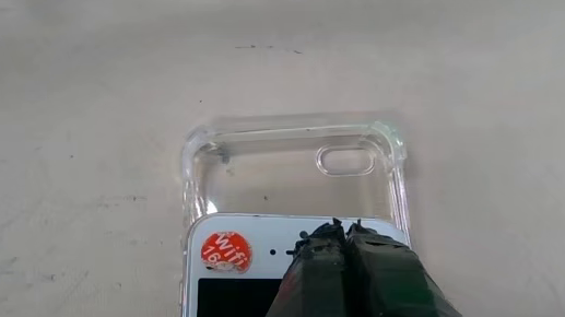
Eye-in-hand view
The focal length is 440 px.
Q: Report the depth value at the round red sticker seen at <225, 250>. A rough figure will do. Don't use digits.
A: Four inches
